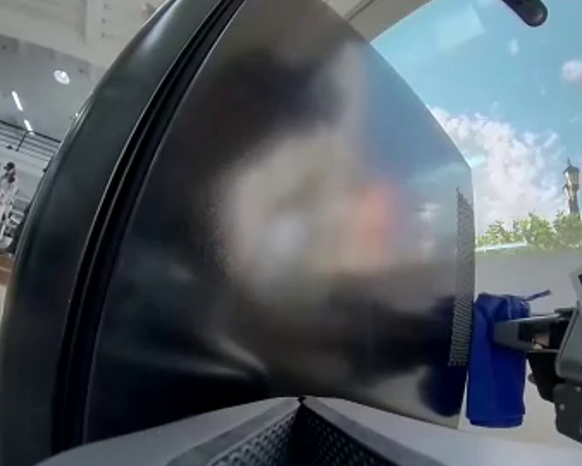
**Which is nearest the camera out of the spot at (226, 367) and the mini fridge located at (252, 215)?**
the spot at (226, 367)

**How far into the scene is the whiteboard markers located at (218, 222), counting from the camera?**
not in the image

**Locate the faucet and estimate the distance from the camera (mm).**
no faucet in this image

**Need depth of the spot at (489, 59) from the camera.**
1040 mm

